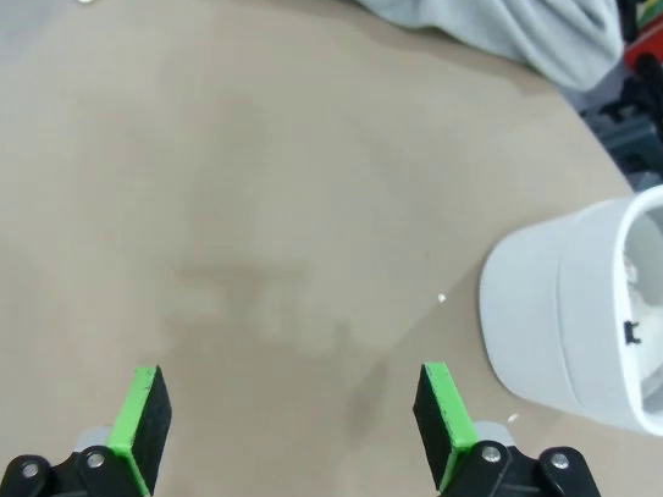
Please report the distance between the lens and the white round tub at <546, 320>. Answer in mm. About 226 mm.
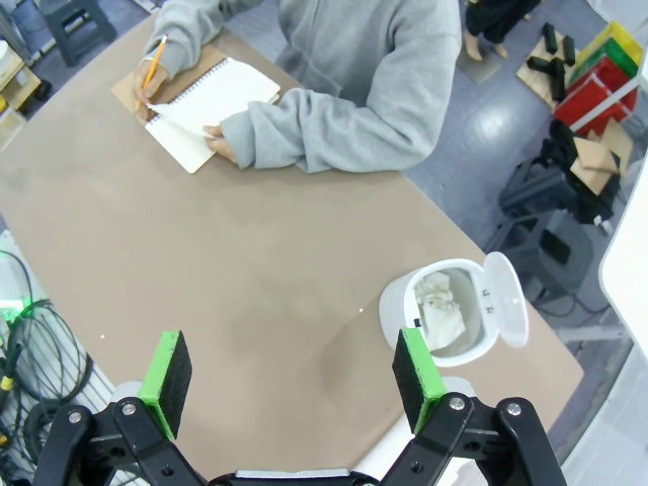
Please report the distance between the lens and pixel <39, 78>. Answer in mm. About 1356 mm.
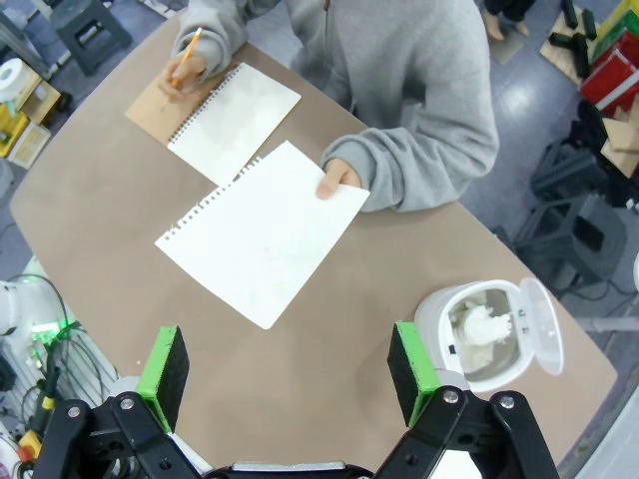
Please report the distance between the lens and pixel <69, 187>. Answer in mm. About 581 mm.
